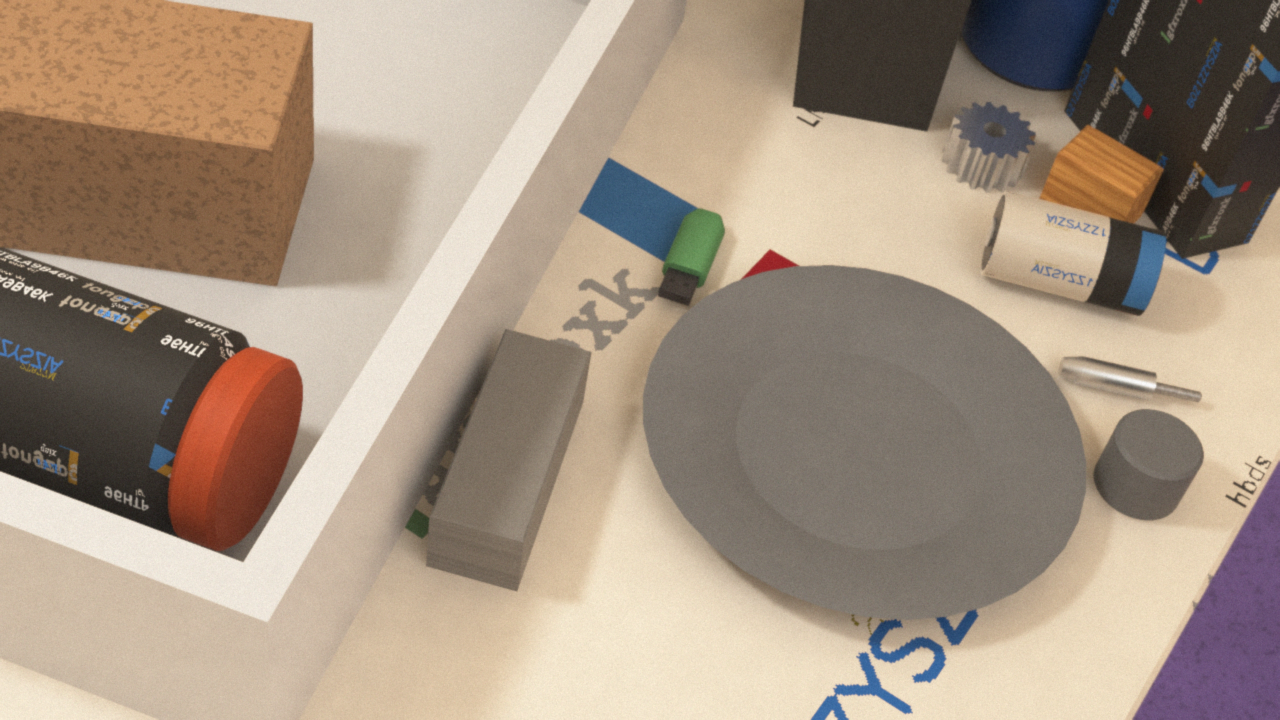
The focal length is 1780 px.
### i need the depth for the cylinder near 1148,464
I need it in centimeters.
Maybe 59.4 cm.

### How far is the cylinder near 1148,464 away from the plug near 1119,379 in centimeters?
About 5.5 cm apart.

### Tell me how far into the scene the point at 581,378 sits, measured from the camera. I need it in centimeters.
Close to 58.4 cm.

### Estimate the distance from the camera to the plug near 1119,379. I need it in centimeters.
64.1 cm from the camera.

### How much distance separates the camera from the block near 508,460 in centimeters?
Looks like 55.7 cm.

